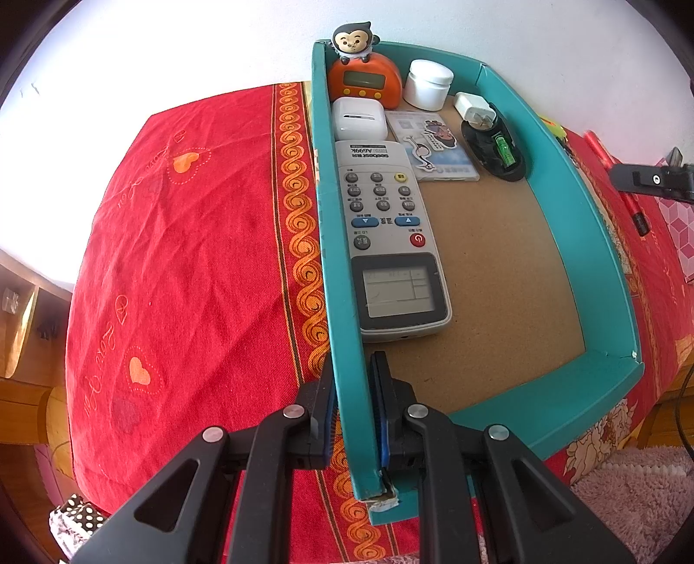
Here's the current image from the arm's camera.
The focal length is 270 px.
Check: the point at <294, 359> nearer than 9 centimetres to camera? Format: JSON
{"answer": false}
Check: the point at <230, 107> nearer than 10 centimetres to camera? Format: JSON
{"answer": false}
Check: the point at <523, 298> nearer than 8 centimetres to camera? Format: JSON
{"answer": false}
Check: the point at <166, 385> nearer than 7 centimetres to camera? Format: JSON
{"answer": false}
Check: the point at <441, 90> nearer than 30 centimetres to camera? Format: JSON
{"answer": true}
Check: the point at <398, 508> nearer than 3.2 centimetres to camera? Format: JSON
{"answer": false}
